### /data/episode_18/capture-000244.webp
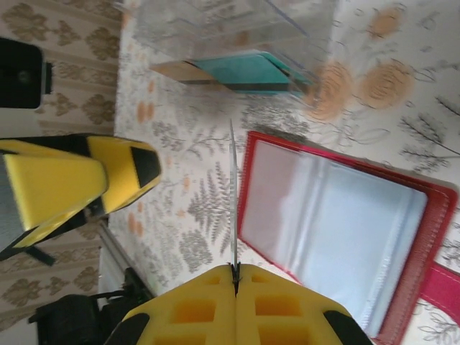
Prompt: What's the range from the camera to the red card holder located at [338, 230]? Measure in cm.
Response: Depth: 18.6 centimetres.

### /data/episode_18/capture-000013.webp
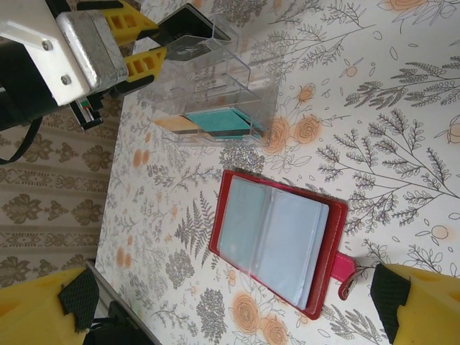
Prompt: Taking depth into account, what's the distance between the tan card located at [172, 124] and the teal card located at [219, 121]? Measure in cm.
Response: It comes to 11.2 centimetres.

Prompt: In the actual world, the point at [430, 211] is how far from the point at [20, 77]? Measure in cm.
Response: 30.3 centimetres or so.

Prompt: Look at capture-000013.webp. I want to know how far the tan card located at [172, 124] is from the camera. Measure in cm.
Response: The tan card located at [172, 124] sits about 40.5 centimetres away.

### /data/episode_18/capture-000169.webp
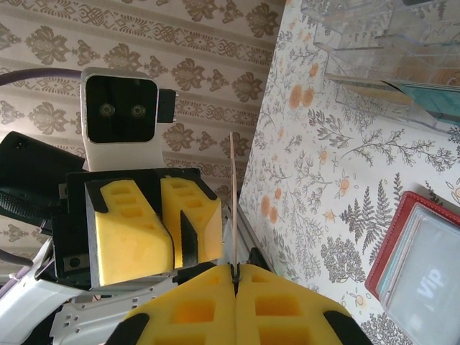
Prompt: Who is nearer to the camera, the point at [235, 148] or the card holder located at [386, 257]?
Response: The card holder located at [386, 257] is closer to the camera.

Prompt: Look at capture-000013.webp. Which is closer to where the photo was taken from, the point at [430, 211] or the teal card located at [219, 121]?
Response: Pretty sure it's the point at [430, 211].

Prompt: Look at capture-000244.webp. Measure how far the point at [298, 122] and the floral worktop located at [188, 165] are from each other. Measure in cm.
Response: roughly 17.5 centimetres

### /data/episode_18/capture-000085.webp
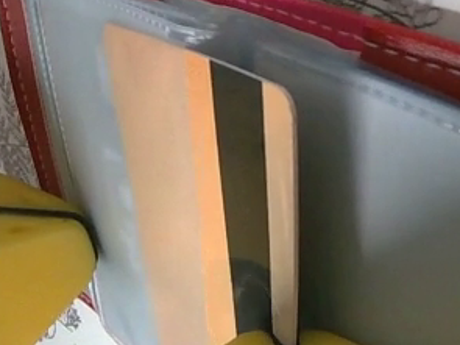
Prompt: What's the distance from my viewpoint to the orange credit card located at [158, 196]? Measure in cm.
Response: Estimated at 11.5 centimetres.

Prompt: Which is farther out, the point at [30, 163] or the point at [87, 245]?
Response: The point at [30, 163] is further.

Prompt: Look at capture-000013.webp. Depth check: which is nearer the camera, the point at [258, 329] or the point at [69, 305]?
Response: The point at [69, 305] is in front.

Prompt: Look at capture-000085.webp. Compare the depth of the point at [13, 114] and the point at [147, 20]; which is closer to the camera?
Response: Going with the point at [147, 20].

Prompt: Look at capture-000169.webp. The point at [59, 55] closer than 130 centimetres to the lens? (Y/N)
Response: Y.

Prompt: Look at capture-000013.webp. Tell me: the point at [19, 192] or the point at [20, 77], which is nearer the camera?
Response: Closer: the point at [20, 77]

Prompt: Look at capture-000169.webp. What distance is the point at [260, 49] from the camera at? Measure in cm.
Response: Around 62.0 centimetres.

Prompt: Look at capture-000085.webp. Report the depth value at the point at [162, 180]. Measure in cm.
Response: It's about 11.1 centimetres away.

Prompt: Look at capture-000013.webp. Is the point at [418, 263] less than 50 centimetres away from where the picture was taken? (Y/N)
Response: Y.

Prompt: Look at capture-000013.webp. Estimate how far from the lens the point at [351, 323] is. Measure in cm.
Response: It's 21.8 centimetres away.

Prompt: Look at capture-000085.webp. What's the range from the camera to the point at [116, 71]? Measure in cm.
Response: Depth: 11.2 centimetres.

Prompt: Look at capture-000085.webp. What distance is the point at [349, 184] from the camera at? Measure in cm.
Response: Maybe 8.1 centimetres.

